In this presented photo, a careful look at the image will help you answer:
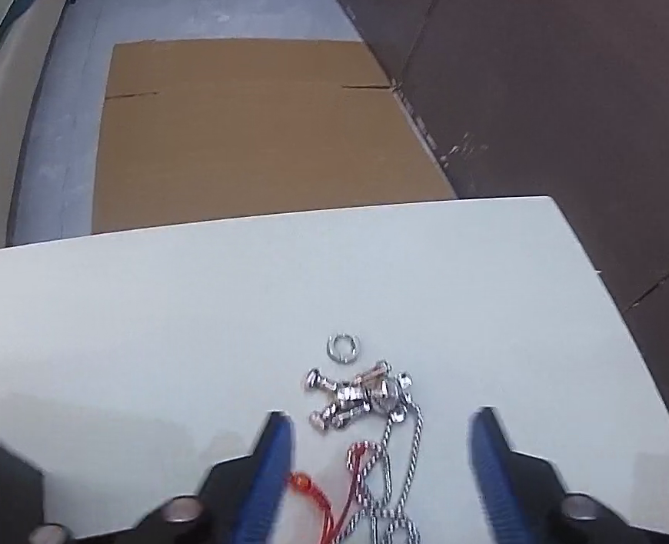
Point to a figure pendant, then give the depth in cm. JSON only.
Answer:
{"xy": [364, 398], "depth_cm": 17.8}

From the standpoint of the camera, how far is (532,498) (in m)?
0.075

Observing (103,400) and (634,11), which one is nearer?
(103,400)

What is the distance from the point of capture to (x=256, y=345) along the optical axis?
0.181 meters

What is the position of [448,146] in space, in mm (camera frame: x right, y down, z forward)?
(232, -261, 936)

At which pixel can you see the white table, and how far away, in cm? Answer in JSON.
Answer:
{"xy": [75, 325], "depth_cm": 16.8}

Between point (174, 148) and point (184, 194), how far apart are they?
0.123 metres

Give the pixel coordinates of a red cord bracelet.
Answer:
[327, 543]

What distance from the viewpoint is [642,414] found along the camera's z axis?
7.80 inches

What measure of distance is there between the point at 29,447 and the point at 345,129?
36.32 inches

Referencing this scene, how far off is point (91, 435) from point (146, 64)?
3.495 feet

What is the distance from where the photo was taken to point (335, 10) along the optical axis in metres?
1.319

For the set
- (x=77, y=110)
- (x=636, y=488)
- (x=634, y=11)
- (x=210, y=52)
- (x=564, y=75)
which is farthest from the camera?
(x=210, y=52)

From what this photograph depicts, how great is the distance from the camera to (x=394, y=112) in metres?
1.052

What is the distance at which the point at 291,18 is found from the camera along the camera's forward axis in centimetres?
123.2

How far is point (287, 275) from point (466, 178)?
774 mm

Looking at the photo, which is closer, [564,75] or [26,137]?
[564,75]

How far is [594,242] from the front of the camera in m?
0.623

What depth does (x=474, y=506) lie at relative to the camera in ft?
0.527

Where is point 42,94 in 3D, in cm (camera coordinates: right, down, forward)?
(-66.6, -40.3, 86.4)

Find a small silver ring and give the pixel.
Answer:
[342,348]
